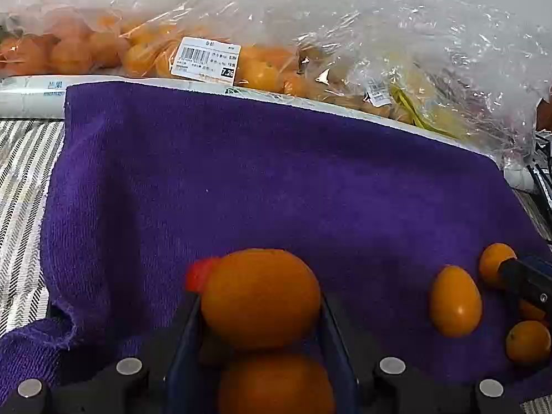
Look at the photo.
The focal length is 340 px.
Set the gripper width for the large orange located at (260, 299): how wide is it, in cm? Number only.
3.9

Checking: how far is the purple towel located at (266, 185) from my camera right now, in cm? Number only.
21.3

please estimate depth for the large orange located at (260, 299)
I need it in cm. Number only.
10.1

